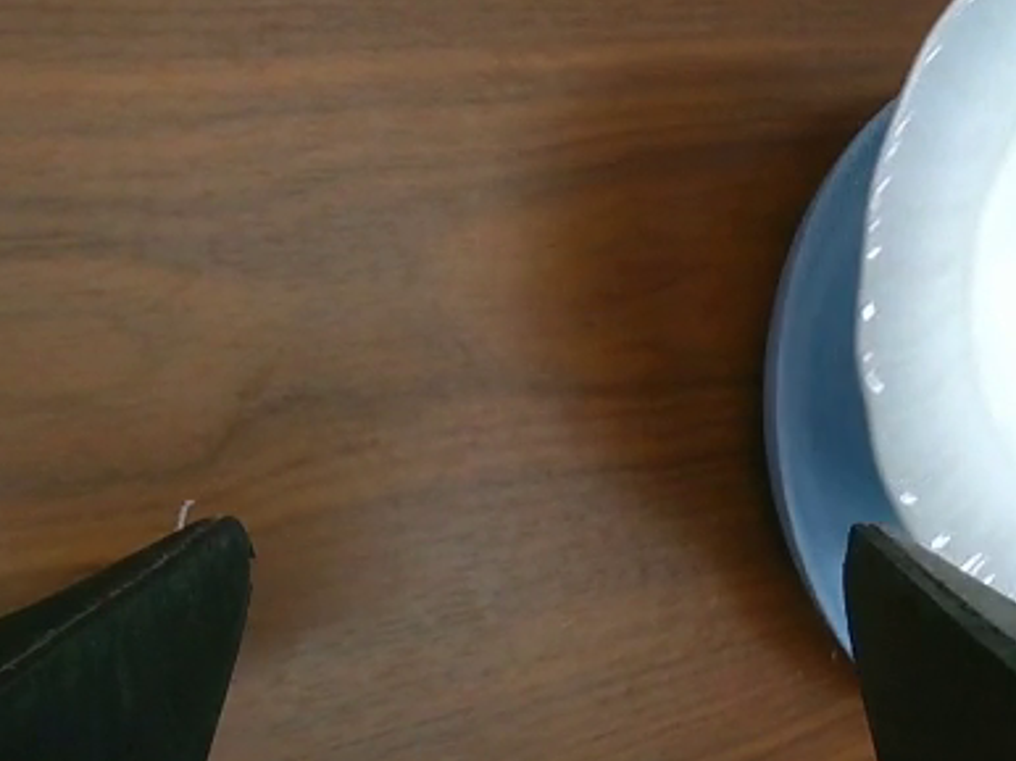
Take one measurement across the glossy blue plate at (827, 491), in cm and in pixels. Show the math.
Actual span ≈ 11.7 cm
Edge pixels: (827, 178), (830, 628)
Apparent span = sqrt((830 - 827)^2 + (628 - 178)^2) = 450 px
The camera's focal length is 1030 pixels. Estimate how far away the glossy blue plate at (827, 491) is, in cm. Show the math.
Distance = focal length * actual span / apparent span = 1030 * 11.7 / 450 = 26.8 cm
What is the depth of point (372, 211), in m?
0.231
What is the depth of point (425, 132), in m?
0.238
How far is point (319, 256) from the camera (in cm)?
22.6
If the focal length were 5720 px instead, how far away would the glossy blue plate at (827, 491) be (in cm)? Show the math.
Distance = focal length * actual span / apparent span = 5720 * 11.7 / 450 = 148.7 cm
